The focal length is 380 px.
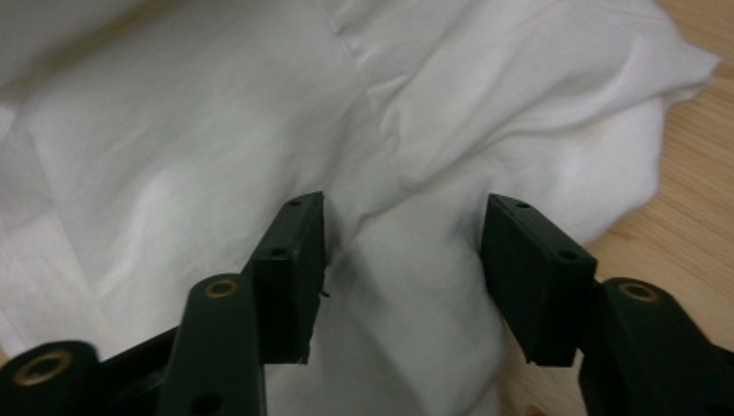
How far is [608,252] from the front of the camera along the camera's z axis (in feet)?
0.34

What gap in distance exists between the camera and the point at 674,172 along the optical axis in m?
0.12

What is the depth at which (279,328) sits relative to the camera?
73 mm

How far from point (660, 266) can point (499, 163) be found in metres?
0.06

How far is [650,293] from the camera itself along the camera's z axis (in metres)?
0.07

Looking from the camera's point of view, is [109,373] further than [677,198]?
No

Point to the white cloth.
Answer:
[260,130]

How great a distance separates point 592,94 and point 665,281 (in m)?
0.06

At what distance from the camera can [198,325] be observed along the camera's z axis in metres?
0.06

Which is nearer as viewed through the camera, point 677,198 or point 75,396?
point 75,396

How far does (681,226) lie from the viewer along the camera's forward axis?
11.6 centimetres

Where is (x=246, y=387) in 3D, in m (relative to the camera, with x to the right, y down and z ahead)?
(-0.016, 0.024, 0.050)

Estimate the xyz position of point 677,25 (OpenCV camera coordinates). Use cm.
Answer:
(13.5, -7.9, 16.2)

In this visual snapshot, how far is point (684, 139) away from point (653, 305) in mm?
101

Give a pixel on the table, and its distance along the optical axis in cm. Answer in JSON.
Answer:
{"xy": [691, 208], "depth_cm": 11.9}

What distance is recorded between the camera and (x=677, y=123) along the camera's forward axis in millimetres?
135

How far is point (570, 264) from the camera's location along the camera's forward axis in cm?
6.7

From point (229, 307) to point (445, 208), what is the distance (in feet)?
0.19
